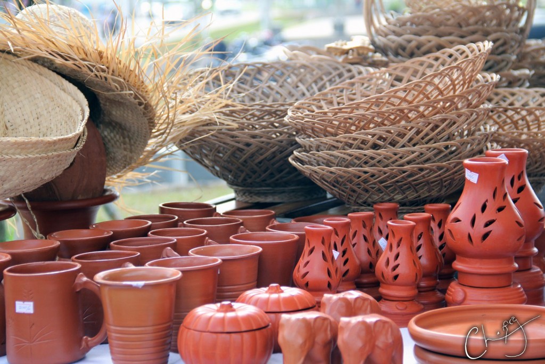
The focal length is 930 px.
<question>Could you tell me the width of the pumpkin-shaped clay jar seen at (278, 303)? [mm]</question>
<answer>102 mm</answer>
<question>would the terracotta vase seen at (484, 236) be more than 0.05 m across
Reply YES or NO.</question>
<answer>YES</answer>
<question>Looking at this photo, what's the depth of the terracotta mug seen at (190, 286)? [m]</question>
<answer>1.230 m</answer>
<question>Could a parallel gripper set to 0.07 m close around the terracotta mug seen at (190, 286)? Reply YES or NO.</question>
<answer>NO</answer>
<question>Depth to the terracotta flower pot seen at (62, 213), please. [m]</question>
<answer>1.610 m</answer>
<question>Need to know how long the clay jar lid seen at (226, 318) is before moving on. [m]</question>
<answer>0.103 m</answer>
